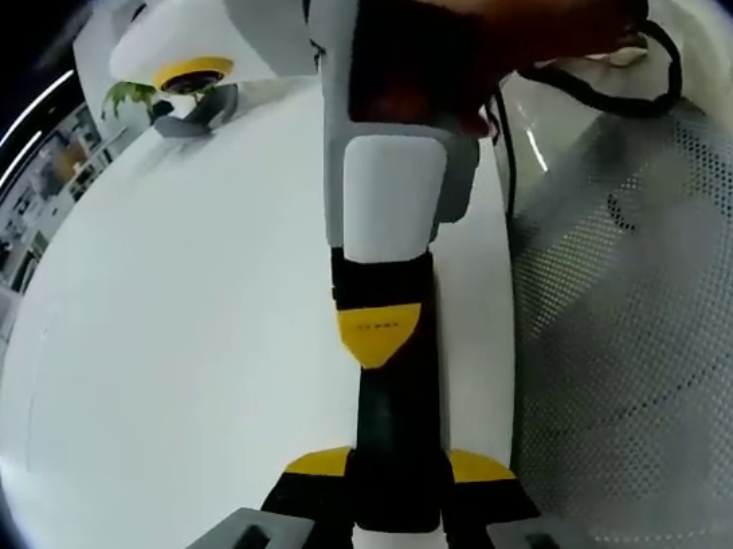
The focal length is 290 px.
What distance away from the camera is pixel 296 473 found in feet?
0.237

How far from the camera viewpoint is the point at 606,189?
0.116m

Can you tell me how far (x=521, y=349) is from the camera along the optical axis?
14.4cm

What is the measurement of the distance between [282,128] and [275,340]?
1.036ft

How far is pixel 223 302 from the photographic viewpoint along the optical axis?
0.589ft

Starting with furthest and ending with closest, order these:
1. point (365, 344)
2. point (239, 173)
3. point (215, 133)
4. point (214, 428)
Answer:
point (215, 133)
point (239, 173)
point (214, 428)
point (365, 344)

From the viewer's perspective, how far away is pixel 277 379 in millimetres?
144

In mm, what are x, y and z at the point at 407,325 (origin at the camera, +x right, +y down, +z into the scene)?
(13, 17, 90)

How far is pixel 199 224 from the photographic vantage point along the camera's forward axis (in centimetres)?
24.0

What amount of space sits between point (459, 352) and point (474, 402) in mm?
28

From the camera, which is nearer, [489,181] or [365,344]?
[365,344]

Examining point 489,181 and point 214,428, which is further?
point 489,181

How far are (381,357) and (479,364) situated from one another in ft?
0.202

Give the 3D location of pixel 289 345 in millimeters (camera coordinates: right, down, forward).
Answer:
(-45, 39, 155)

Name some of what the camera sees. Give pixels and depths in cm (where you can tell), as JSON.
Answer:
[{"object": "bench", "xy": [187, 326], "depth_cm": 17.2}, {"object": "black remote control", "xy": [396, 427], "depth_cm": 11.2}, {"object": "small potted plant", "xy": [133, 94]}]

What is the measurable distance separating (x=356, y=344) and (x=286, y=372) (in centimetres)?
6.9

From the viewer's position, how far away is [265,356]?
153 millimetres

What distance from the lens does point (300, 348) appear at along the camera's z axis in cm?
15.3
